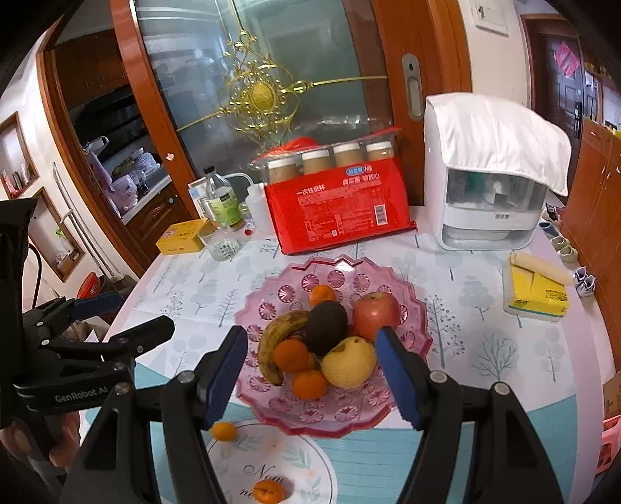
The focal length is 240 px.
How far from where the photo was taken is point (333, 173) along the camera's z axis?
0.424m

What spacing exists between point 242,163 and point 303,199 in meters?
0.314

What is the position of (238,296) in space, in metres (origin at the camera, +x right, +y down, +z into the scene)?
(-0.151, 0.061, 0.472)

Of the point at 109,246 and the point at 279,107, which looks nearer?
the point at 279,107

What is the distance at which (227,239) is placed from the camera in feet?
1.794

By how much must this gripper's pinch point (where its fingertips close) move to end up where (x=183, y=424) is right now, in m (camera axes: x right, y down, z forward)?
(-0.039, 0.010, -0.078)

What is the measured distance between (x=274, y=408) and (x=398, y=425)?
162 mm

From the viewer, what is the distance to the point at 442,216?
0.372m

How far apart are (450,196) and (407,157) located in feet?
0.666

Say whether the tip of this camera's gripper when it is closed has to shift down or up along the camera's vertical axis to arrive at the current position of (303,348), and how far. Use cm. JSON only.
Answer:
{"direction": "down", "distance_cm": 6.8}

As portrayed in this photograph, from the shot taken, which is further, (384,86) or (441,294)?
(384,86)

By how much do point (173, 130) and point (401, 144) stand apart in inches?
25.32

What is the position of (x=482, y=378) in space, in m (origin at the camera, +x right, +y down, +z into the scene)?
(0.247, 0.162, 0.248)

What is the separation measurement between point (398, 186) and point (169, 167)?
0.702m

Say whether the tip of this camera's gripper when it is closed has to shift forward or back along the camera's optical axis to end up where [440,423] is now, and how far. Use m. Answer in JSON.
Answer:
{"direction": "back", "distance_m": 0.078}

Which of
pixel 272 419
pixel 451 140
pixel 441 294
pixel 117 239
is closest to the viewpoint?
pixel 272 419

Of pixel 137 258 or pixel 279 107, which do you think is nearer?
pixel 279 107

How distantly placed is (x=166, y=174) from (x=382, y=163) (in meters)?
1.702

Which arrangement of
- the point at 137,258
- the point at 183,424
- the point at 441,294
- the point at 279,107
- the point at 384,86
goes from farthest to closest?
the point at 137,258, the point at 279,107, the point at 384,86, the point at 441,294, the point at 183,424

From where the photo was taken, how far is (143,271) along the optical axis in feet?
3.932

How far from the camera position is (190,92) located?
18.29 inches

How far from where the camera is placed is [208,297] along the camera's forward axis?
1.604 ft

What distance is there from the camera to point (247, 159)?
2.022 feet

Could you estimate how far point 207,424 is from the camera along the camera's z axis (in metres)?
0.058

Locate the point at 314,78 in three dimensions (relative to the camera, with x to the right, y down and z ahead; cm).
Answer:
(0.7, -43.5, 41.9)

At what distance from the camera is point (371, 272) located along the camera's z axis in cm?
36.5

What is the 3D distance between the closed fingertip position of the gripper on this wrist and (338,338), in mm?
200
